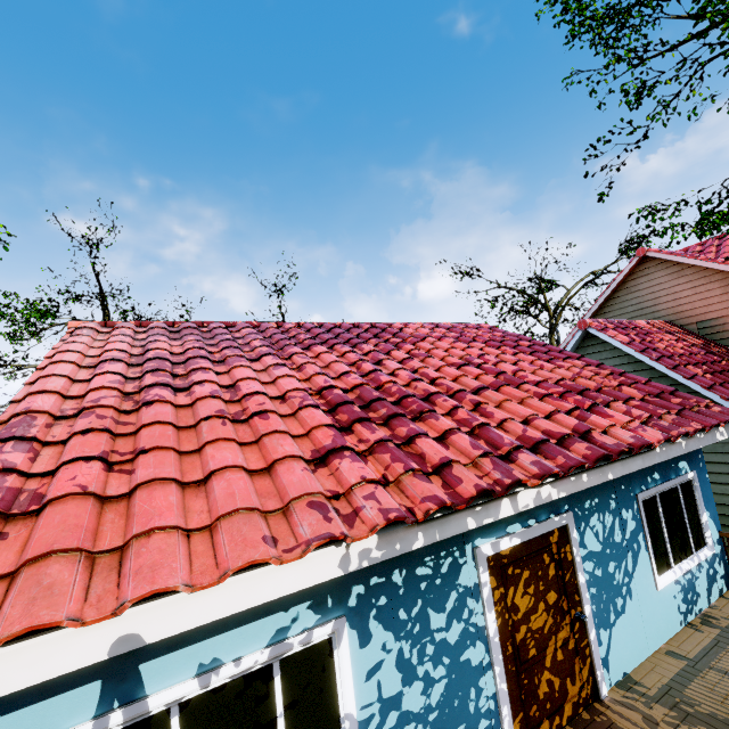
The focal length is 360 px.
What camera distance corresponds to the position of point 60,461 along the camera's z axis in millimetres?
3082

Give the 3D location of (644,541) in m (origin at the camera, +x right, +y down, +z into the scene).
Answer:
(4.26, 2.70, 5.56)

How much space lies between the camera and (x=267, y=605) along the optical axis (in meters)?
3.03

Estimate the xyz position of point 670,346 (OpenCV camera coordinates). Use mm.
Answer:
(9158, -529, 10914)

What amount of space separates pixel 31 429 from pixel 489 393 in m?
5.62

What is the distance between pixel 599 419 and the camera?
209 inches

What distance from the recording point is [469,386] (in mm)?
6059

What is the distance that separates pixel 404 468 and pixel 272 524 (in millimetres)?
1341

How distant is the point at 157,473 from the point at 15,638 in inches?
47.5

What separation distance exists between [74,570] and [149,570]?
0.44m

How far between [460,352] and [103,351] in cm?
638

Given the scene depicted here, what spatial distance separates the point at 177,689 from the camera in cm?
263

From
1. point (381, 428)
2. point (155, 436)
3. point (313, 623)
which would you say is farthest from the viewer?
point (381, 428)

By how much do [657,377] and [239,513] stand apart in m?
11.5

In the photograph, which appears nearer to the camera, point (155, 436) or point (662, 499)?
point (155, 436)

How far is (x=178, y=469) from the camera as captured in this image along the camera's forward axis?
321cm

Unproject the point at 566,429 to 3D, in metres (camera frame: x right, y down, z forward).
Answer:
(2.71, 0.88, 4.88)

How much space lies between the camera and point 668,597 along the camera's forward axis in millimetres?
5586

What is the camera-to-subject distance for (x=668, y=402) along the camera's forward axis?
641 centimetres

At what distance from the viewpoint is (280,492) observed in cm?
312

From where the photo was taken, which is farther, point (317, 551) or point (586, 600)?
point (586, 600)

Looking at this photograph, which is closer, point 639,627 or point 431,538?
point 431,538

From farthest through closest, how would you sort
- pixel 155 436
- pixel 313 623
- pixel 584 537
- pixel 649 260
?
pixel 649 260, pixel 584 537, pixel 155 436, pixel 313 623
